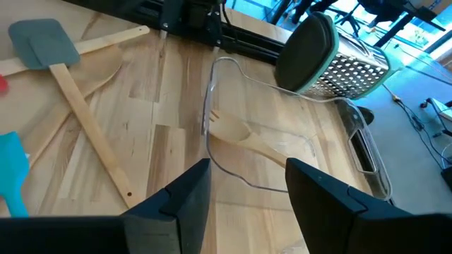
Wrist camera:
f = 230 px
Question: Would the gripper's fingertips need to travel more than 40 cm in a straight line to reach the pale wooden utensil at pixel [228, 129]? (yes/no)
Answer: no

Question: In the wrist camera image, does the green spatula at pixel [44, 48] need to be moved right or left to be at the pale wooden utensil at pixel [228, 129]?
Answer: right

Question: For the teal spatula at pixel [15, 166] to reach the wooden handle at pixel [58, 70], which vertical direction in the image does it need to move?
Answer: up

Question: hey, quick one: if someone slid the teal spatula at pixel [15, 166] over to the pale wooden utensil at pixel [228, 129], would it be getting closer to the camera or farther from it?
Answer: farther

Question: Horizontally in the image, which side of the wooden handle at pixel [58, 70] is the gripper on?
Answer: right

